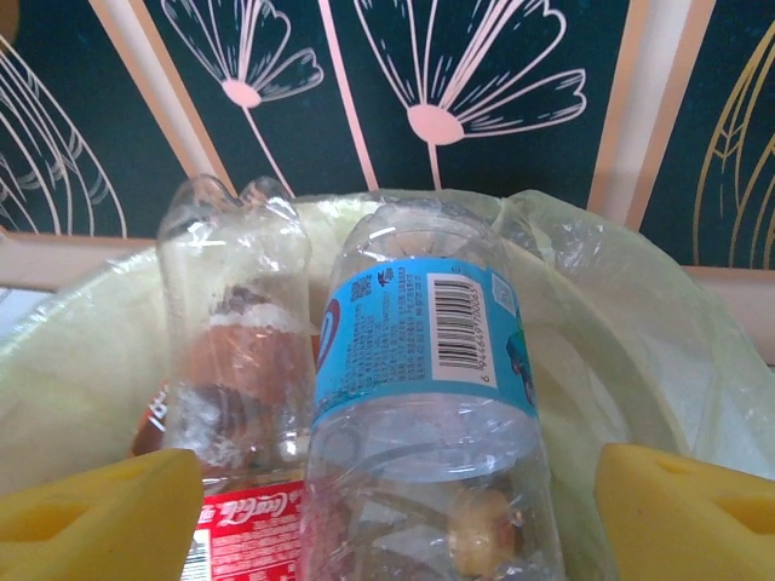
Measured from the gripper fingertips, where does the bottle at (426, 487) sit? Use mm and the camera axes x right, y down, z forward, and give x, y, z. (8, 13, 25)
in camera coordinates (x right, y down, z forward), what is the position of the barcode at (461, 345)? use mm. (21, 14, 134)
